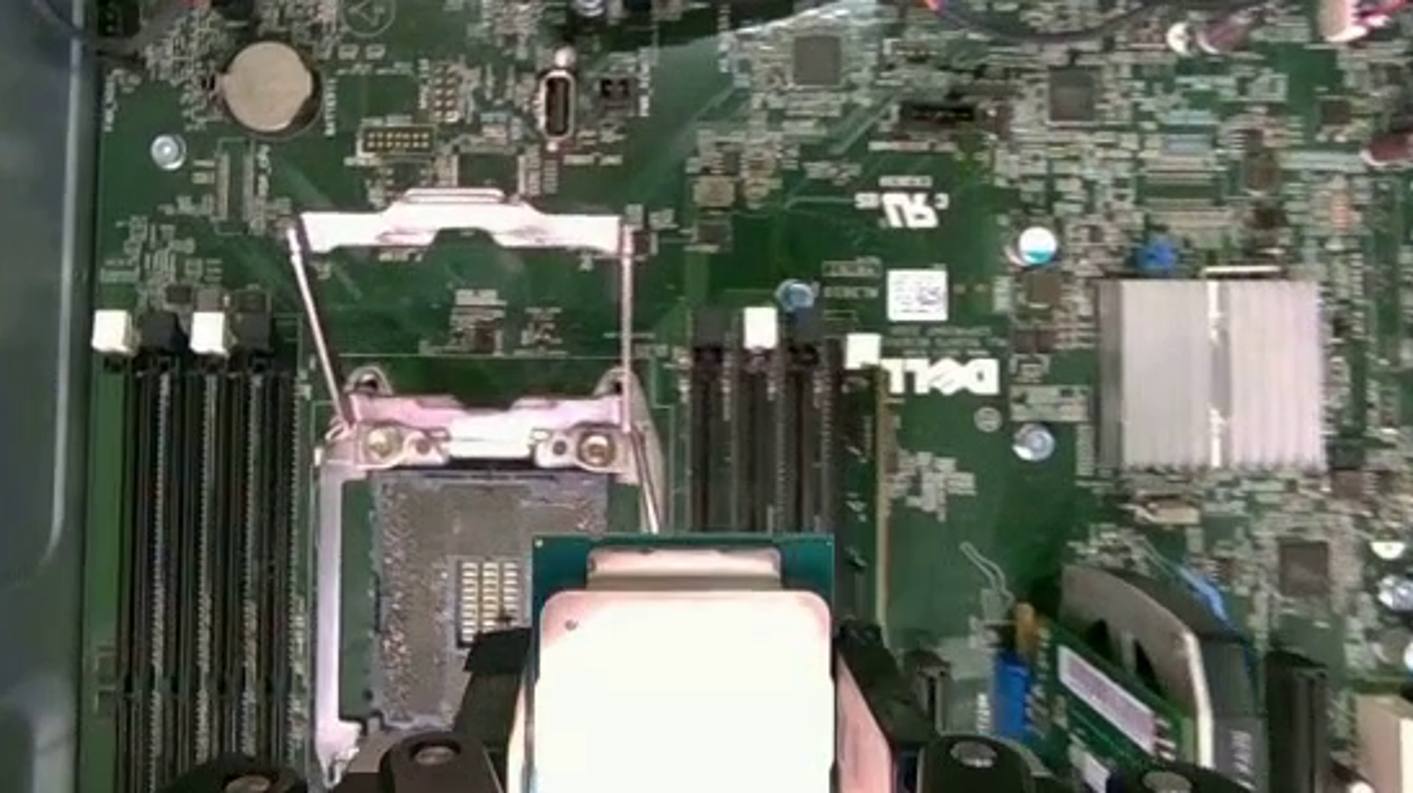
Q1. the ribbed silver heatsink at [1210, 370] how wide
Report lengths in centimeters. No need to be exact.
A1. Roughly 5 cm.

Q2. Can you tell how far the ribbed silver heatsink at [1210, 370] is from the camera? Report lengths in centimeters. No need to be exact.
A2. Somewhere near 22 cm.

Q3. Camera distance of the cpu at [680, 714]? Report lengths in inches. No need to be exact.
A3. Around 6 in.

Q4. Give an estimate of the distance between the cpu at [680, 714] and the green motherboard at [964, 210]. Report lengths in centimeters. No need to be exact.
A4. Around 13 cm, point to point.

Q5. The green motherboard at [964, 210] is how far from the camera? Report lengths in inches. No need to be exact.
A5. 9 in or so.

